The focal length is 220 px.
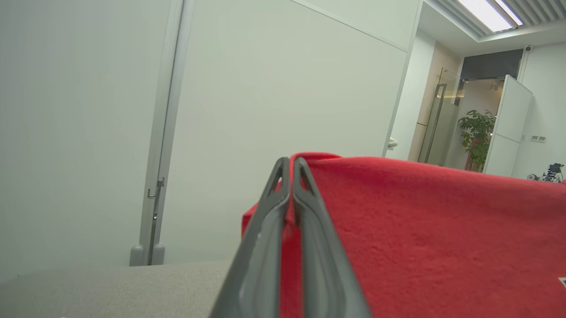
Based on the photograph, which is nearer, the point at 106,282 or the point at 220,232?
the point at 106,282

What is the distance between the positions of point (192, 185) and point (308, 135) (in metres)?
0.49

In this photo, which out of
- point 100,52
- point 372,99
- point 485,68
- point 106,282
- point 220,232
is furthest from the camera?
point 485,68

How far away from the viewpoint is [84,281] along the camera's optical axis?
42.5 centimetres

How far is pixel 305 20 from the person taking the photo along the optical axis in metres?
0.82

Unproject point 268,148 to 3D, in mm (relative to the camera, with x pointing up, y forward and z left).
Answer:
(14, 850, 54)

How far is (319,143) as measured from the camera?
36.56 inches

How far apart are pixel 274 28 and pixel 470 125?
4.06m

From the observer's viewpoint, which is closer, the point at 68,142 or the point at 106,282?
the point at 106,282

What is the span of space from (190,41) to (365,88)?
729 millimetres

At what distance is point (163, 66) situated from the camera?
2.210ft

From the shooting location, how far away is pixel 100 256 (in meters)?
0.69

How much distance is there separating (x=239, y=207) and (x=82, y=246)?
0.52 metres

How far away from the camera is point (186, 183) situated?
29.93 inches

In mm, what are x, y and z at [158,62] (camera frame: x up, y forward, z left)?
(280, 668, 386)

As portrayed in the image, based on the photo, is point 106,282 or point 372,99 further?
point 372,99

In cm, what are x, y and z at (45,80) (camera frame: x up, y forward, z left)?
(20.1, 56.9, 66.2)

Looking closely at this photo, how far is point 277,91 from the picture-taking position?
826mm

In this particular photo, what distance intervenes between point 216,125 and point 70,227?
0.56m

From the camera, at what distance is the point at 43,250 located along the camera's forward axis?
626 millimetres

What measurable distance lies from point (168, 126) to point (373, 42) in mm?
901

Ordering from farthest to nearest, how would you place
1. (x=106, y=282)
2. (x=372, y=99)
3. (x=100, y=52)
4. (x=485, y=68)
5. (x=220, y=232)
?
(x=485, y=68) > (x=372, y=99) > (x=220, y=232) > (x=100, y=52) > (x=106, y=282)

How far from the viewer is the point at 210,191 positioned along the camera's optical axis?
0.79 meters
